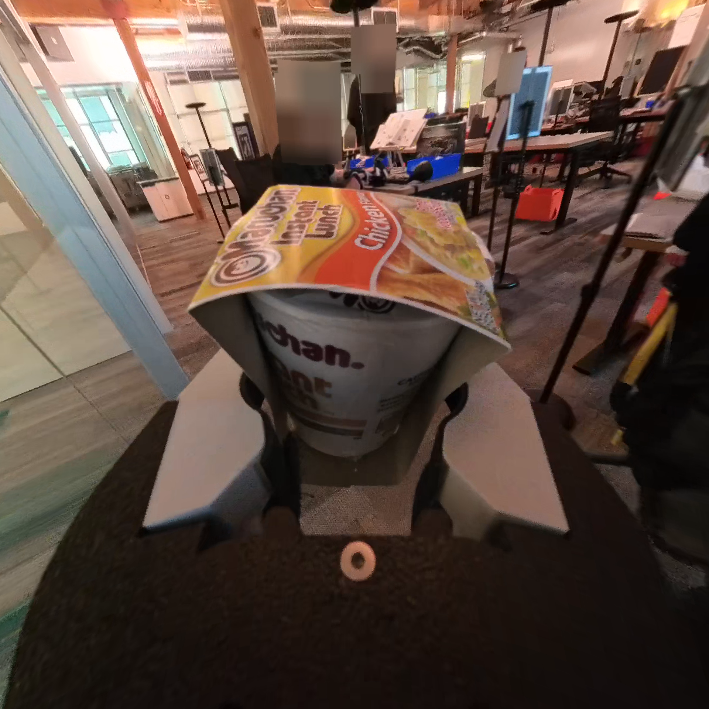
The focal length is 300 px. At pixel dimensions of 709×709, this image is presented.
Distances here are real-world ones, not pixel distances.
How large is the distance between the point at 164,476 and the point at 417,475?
1.18 m

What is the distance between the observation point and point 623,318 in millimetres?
1397

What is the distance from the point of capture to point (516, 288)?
2196mm

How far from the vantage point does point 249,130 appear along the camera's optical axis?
2178 mm

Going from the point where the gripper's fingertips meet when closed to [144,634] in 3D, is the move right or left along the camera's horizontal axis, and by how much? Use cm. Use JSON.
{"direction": "left", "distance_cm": 3.0}

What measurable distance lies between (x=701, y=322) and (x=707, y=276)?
9.7 cm

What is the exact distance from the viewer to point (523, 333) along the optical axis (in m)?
1.75

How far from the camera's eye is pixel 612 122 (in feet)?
12.36

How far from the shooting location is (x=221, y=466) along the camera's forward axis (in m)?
0.07

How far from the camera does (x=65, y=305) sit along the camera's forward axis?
1.86 metres

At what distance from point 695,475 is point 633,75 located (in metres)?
6.56

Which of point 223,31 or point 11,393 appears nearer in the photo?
point 11,393

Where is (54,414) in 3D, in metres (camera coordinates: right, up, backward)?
(-1.720, -0.342, -1.707)

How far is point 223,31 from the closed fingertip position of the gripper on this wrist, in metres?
7.32

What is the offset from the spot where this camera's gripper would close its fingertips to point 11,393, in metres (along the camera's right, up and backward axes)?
(-2.173, -0.264, -1.733)

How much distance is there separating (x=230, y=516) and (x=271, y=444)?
0.057ft

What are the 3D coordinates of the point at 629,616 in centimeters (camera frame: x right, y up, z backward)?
(4.3, -4.1, -4.7)

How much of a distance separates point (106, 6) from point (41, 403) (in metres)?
6.29

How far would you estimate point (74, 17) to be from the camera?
434.1cm

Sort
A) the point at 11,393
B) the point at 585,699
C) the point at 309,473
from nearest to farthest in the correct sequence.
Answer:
the point at 585,699 → the point at 309,473 → the point at 11,393

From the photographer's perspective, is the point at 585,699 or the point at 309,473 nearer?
the point at 585,699

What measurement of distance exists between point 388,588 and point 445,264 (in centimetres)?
7.4

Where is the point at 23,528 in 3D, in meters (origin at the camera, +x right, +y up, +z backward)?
(-1.307, -0.688, -1.175)

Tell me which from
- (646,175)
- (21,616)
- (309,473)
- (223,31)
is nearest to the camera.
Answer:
(309,473)

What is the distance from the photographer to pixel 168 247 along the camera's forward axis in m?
4.65

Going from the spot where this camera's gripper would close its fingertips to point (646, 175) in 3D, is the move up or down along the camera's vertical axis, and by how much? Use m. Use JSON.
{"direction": "up", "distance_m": 0.408}

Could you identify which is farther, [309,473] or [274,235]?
[309,473]
